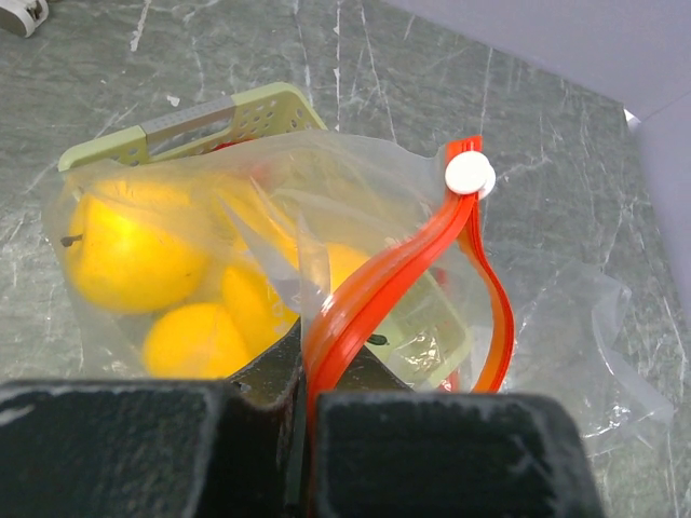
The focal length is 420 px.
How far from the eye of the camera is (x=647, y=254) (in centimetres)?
67.9

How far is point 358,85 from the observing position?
53.5 centimetres

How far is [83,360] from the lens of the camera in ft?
1.048

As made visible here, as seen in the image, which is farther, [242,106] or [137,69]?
[137,69]

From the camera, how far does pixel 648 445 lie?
1.764 ft

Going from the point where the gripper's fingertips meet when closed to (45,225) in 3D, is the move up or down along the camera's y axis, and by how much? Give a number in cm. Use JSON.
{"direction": "up", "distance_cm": 4.9}

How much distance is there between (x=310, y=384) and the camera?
0.282ft

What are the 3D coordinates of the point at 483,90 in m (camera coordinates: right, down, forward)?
(0.212, -0.262, 0.641)

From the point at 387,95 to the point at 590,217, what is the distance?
0.368 m

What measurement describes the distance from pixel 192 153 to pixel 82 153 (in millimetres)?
94

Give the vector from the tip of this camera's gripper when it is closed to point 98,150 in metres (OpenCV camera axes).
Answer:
(-0.174, -0.097, 0.146)

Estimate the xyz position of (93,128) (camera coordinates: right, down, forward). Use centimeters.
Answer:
(-22.8, -12.1, 38.0)

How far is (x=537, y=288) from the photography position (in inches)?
21.53

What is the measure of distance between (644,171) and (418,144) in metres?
0.503

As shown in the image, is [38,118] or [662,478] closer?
[38,118]

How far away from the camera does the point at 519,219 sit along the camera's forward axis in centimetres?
57.7

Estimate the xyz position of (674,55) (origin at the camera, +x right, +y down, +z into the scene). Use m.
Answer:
(0.549, -0.344, 0.697)

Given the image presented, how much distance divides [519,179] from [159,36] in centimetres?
49.2

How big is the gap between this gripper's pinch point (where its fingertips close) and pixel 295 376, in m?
0.063

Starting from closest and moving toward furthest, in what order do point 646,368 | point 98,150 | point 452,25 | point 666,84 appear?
point 98,150, point 646,368, point 452,25, point 666,84

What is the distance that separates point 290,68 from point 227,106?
0.183 metres

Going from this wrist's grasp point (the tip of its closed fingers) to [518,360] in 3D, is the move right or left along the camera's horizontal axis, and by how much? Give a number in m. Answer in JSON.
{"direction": "right", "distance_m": 0.203}

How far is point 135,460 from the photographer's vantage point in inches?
1.20

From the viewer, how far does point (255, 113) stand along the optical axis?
1.251 feet

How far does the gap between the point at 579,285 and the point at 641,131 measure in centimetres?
45.7

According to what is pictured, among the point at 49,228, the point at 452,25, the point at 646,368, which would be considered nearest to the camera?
the point at 49,228

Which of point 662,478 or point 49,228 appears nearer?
point 49,228
